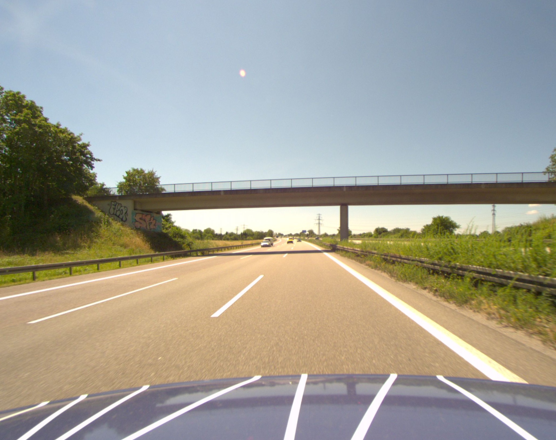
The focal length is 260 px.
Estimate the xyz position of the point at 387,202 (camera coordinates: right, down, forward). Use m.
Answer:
(12.83, -2.04, 29.51)

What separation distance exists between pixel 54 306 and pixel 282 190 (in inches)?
943

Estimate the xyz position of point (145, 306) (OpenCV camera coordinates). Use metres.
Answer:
(-3.46, 2.33, 7.27)

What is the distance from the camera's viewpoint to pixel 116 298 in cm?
869

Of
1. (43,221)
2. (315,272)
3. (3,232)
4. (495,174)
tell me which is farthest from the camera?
(43,221)

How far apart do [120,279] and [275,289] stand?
9.28m

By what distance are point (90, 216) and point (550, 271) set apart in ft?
127

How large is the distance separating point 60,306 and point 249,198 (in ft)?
85.5

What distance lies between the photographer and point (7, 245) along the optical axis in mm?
26234

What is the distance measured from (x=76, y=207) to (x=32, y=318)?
31959 millimetres

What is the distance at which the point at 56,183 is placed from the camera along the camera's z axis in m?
34.3

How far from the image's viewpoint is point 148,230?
37.5 m

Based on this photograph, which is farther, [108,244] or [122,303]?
[108,244]

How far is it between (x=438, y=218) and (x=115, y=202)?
176ft

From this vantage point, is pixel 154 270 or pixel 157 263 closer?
pixel 154 270

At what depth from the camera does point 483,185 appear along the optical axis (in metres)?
25.3

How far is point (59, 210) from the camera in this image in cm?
3257

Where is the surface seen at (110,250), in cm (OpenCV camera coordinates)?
(-1610, 310, 2753)

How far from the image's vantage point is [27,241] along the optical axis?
27216 millimetres

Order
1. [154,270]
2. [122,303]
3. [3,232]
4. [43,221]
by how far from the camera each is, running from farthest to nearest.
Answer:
[43,221] → [3,232] → [154,270] → [122,303]

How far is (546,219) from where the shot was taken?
30380mm

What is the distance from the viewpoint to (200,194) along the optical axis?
3258cm

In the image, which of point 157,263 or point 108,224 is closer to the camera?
point 157,263
